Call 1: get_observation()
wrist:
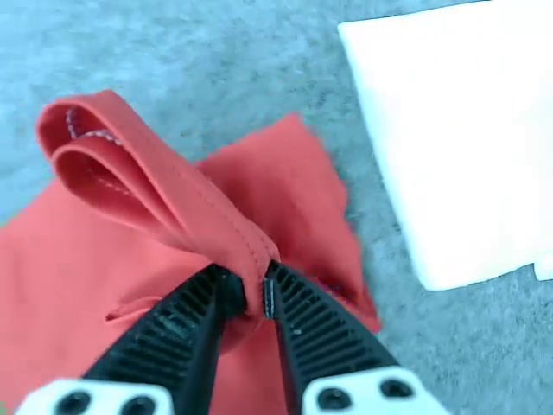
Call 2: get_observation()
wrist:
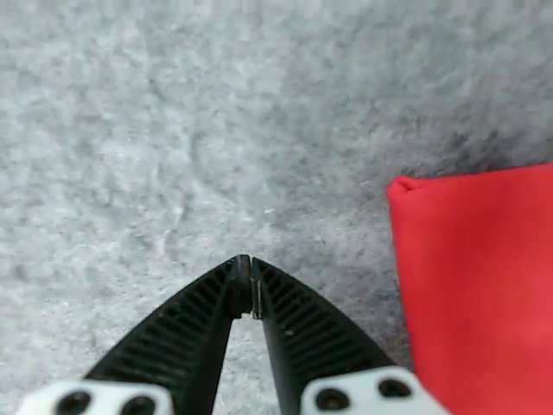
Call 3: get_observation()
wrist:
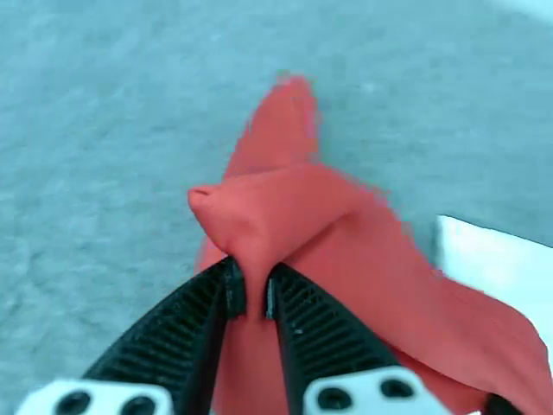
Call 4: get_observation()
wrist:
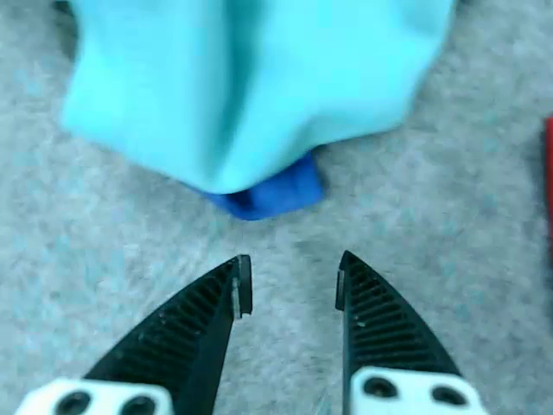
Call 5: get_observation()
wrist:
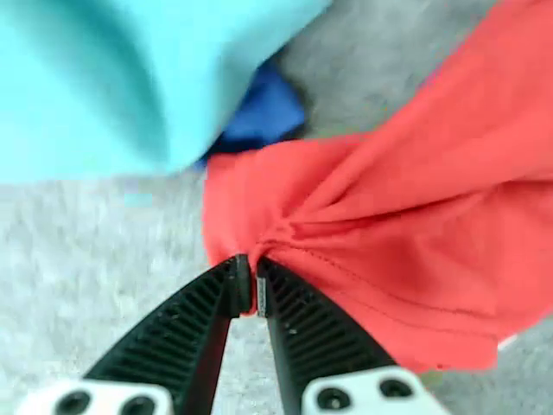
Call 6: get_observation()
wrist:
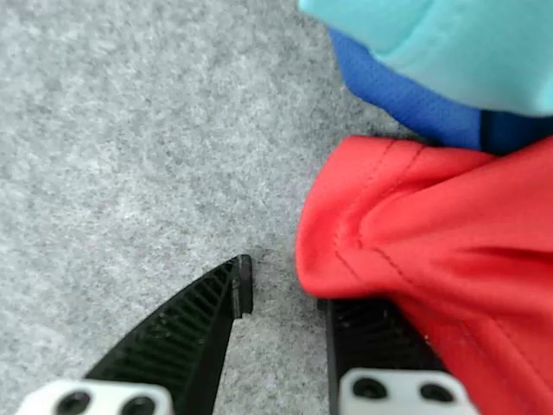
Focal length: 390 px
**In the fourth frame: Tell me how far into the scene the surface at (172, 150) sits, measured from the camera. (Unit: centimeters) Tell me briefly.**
Roughly 10.7cm.

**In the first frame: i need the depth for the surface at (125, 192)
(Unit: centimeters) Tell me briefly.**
Depth: 13.7cm.

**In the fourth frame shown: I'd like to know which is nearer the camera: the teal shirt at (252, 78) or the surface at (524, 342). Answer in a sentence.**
The teal shirt at (252, 78) is nearer the lens.

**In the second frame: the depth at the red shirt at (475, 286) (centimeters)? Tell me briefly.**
12.3cm.

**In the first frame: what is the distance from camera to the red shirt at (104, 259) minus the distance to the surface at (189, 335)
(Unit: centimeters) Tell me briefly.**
8.2cm, approximately.

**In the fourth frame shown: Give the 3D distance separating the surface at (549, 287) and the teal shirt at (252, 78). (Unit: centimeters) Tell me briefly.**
Around 16.5cm.

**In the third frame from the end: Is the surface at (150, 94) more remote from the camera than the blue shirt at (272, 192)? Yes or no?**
No

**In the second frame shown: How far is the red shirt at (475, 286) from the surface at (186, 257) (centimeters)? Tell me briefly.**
About 9.8cm apart.

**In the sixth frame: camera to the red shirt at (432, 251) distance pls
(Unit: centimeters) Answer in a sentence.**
It's 9.2cm away.

